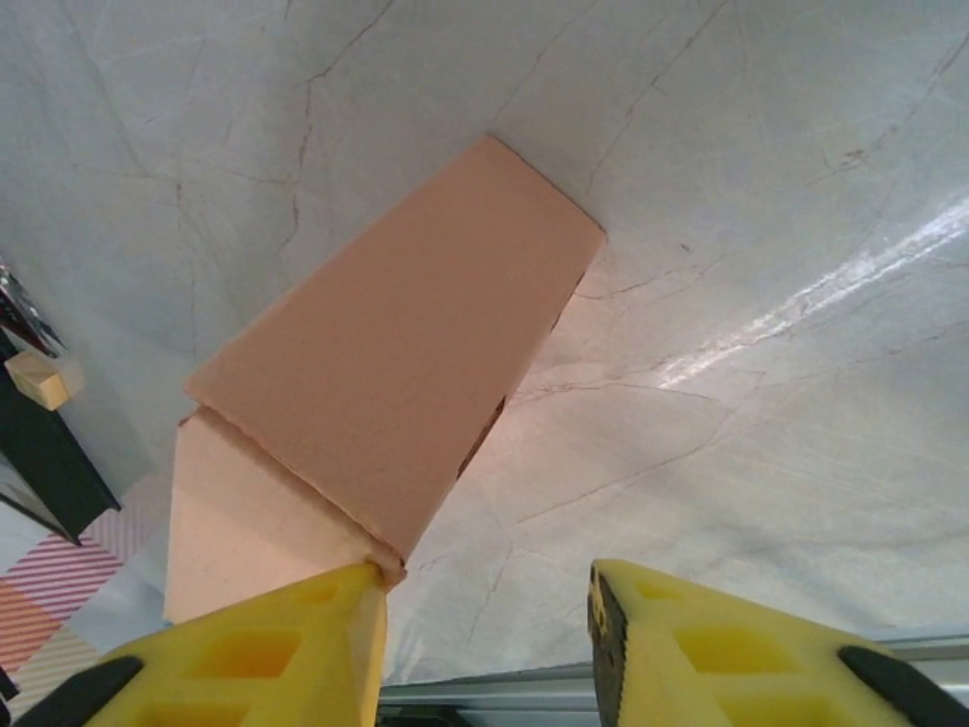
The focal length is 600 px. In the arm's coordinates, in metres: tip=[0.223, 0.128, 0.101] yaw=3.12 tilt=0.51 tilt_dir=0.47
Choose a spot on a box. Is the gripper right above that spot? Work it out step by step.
Box: at (348, 408)
Where the gripper would land: (641, 293)
Error right in the image ≈ -0.027 m
Error up in the image ≈ 0.023 m, ignoring height (the point only appears below the landing spot because of the viewpoint)
Image right, in the arm's axes = (cos(yaw), sin(yaw)) = (cos(3.12), sin(3.12)) = (-1.000, 0.022)
Image up, in the arm's axes = (-sin(yaw), cos(yaw)) = (-0.022, -1.000)
Move = error right · image right + error up · image up = -0.027 · (-1.000, 0.022) + 0.023 · (-0.022, -1.000) = (0.026, -0.024) m
New position = tip + move = (0.223, 0.128) + (0.026, -0.024) = (0.249, 0.104) m
Length of the move = √(0.026² + (-0.024)²) = 0.035 m
Lined up (within 0.02 m)? 0.035 ≥ 0.02, so no
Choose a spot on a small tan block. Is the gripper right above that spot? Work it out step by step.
Small tan block: at (35, 377)
Where the gripper would land: (641, 293)
Error right in the image ≈ -0.369 m
Error up in the image ≈ -0.157 m
Image right, in the arm's axes = (cos(yaw), sin(yaw)) = (cos(3.12), sin(3.12)) = (-1.000, 0.022)
Image up, in the arm's axes = (-sin(yaw), cos(yaw)) = (-0.022, -1.000)
Move = error right · image right + error up · image up = -0.369 · (-1.000, 0.022) + (-0.157) · (-0.022, -1.000) = (0.372, 0.149) m
New position = tip + move = (0.223, 0.128) + (0.372, 0.149) = (0.595, 0.277) m
Length of the move = √(0.372² + 0.149²) = 0.401 m
Lined up (within 0.02 m)? 0.401 ≥ 0.02, so no
